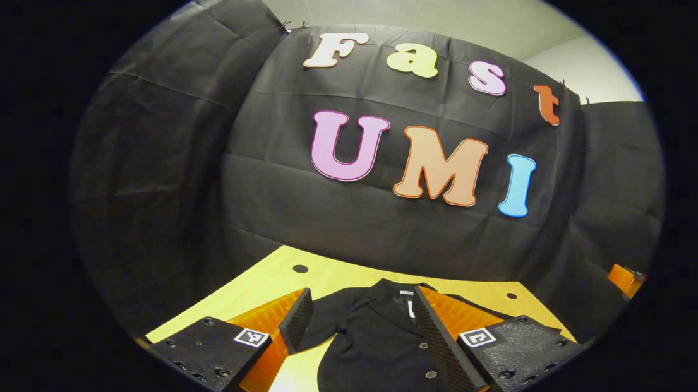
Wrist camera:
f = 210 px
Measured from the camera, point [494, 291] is 56 cm away.
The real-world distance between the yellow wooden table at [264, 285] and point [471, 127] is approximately 93 cm.
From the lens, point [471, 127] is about 63 cm away.
